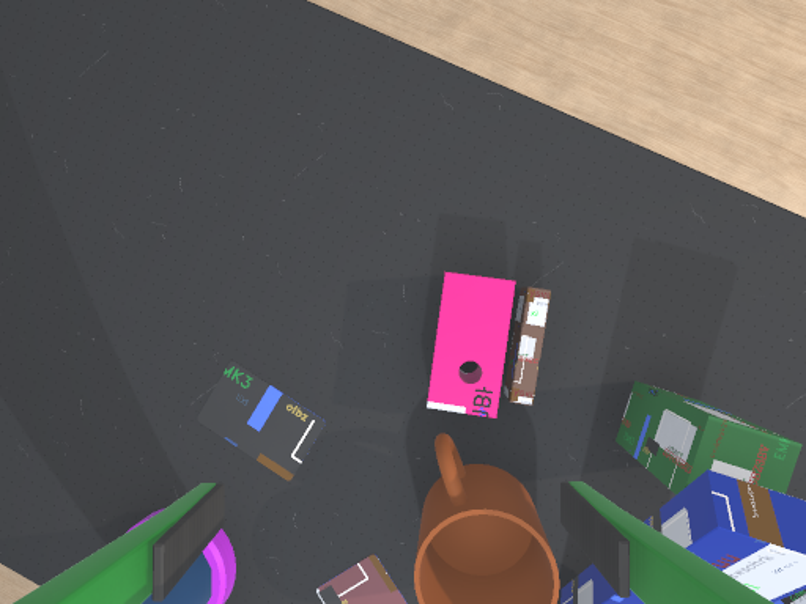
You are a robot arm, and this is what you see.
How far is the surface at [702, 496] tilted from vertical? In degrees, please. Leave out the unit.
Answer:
0
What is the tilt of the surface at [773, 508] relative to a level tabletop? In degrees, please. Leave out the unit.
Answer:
48
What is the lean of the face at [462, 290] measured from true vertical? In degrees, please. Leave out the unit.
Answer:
90
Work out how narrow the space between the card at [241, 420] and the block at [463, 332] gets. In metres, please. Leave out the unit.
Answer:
0.081
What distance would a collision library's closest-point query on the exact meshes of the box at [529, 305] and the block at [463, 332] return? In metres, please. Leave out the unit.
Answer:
0.008
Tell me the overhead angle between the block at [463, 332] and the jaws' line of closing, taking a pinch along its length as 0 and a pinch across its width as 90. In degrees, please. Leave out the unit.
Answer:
82
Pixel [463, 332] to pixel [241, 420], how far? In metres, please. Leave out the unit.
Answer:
0.185
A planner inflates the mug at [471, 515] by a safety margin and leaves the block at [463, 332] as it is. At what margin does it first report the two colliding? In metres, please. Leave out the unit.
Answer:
0.016
